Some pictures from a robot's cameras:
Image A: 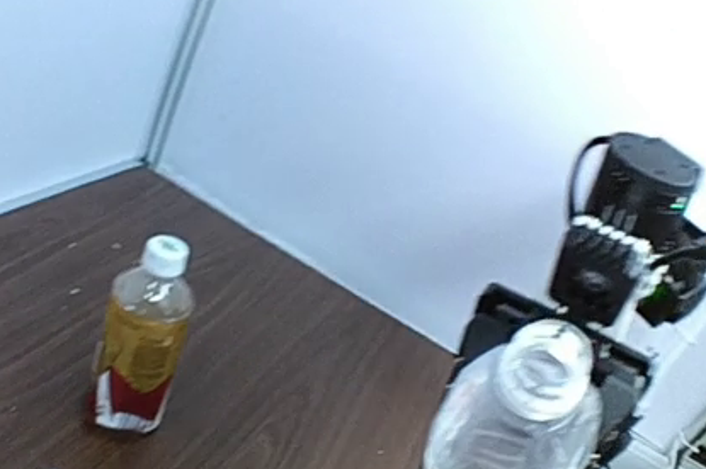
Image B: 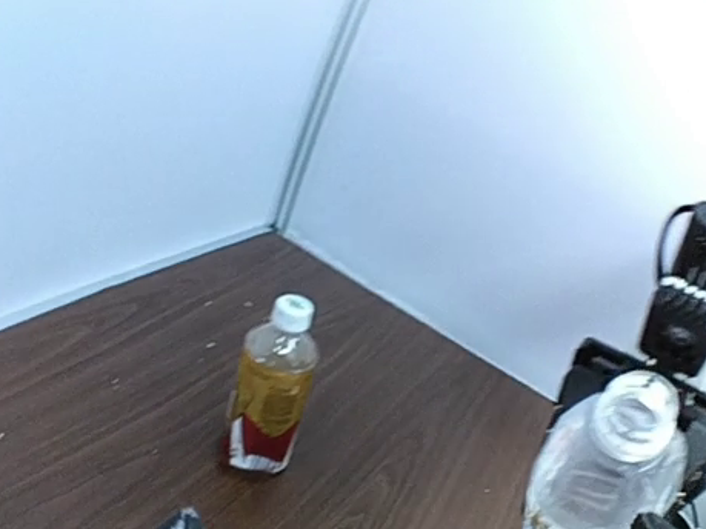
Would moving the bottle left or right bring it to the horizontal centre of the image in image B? left
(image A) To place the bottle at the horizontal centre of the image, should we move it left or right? left
